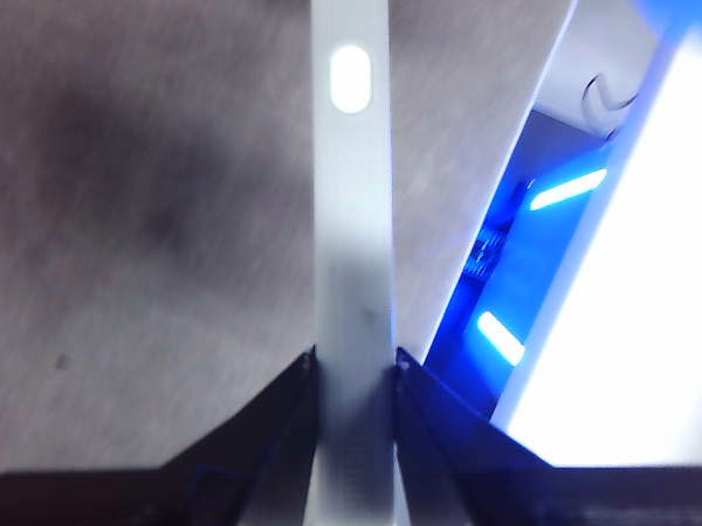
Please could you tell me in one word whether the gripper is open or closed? Closed
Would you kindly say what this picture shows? A pale, flat strip with a bright rounded slot near its top runs down the middle to dark gripper fingers, with a greyish-brown surface behind it and bright blue and white lights on the right.
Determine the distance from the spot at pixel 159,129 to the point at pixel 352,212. 16.0 cm
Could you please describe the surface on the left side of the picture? It is a blurry, mottled greyish-brown surface with darker shadowy patches.
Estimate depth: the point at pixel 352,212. 11.4 cm
